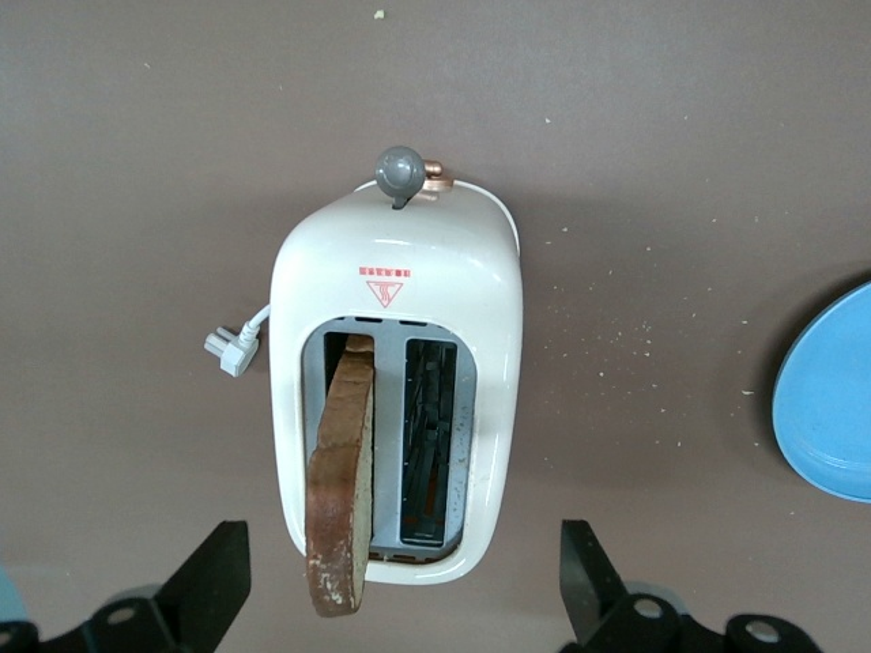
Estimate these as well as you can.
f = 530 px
Compute the distance from the fingertips to the blue plate at 824,380. Roughly is fine. Say it as you would aloud.
=> thirty-nine centimetres
Q: how far are the fingertips from the bread slice at 340,465? Roughly is fine. Say it as you would aloud.
=> six centimetres
